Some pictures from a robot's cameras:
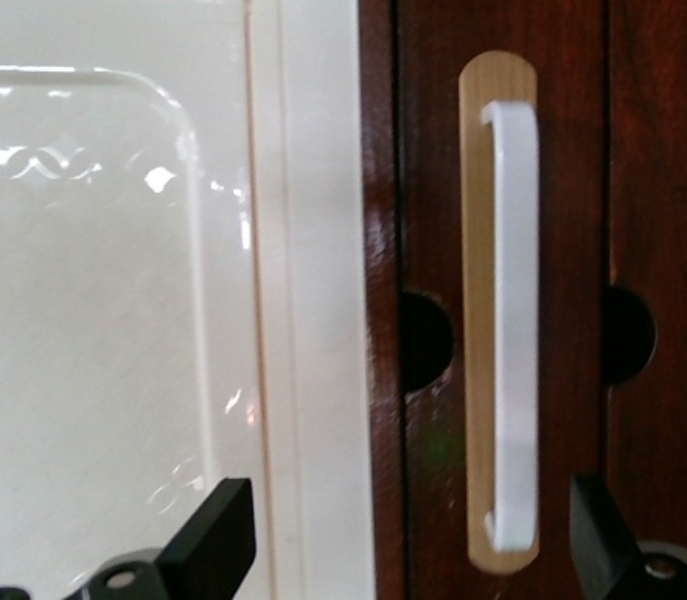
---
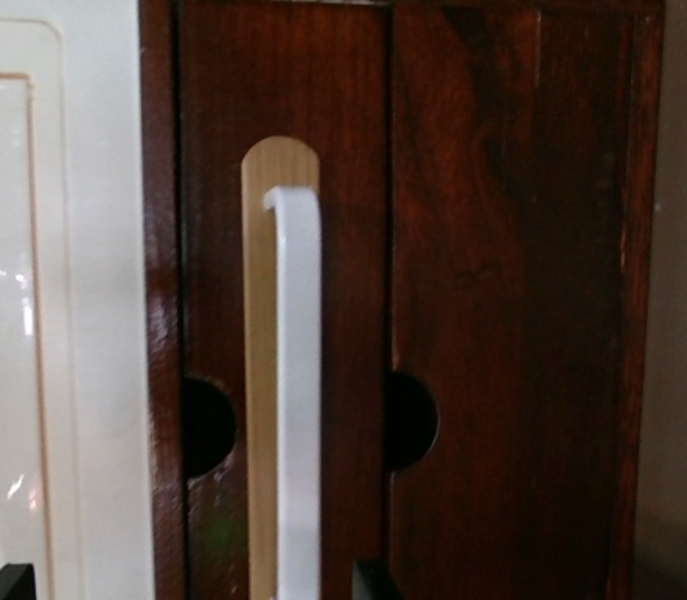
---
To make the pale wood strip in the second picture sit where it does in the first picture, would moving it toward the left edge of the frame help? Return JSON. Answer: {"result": "no"}
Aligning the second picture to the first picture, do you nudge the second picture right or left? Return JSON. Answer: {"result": "right"}
